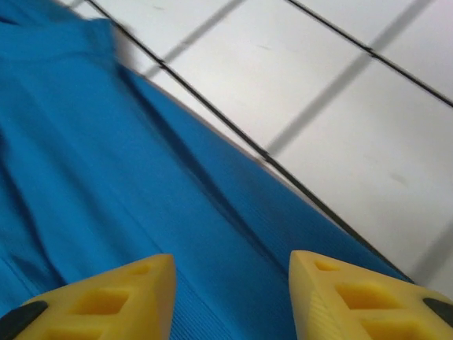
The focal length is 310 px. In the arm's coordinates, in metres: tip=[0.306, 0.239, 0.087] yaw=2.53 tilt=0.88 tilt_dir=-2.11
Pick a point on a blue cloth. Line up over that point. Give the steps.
Blue cloth: pixel (101, 178)
Spot straight below the gripper: (243, 277)
Offset right in the image ≈ -0.083 m
Offset up in the image ≈ 0.057 m
Image right, in the arm's axes = (cos(yaw), sin(yaw)) = (cos(2.53), sin(2.53)) = (-0.819, 0.574)
Image up, in the arm's axes = (-sin(yaw), cos(yaw)) = (-0.574, -0.819)
Move = offset right × image right + offset up × image up = -0.083 × (-0.819, 0.574) + 0.057 × (-0.574, -0.819) = (0.035, -0.094) m
New position = tip + move = (0.306, 0.239) + (0.035, -0.094) = (0.341, 0.145) m
Length of the move = √(0.035² + (-0.094)²) = 0.100 m
Lined up before moving (within 0.02 m)? 0.100 ≥ 0.02, so no
